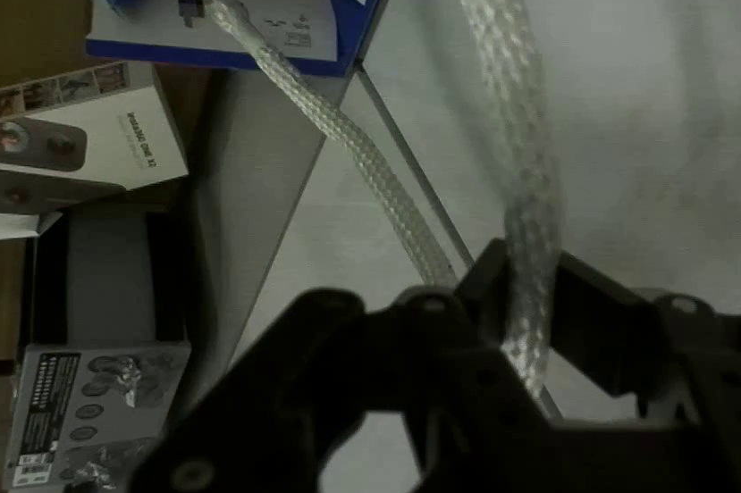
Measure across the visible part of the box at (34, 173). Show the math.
Real span ≈ 13.9 cm
Edge pixels: (15, 85), (46, 226)
Span in the image = √((46 − 15)² + (226 − 85)²) = 144 px
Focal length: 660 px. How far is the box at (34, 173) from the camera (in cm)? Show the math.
Distance from the camera = focal length × real span ÷ span in the image = 660 × 13.9 ÷ 144 = 63.7 cm
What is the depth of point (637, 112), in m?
0.242
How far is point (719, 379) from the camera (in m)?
0.095
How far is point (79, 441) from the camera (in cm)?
65.4
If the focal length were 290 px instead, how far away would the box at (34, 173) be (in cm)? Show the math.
Distance from the camera = focal length × real span ÷ span in the image = 290 × 13.9 ÷ 144 = 28.0 cm
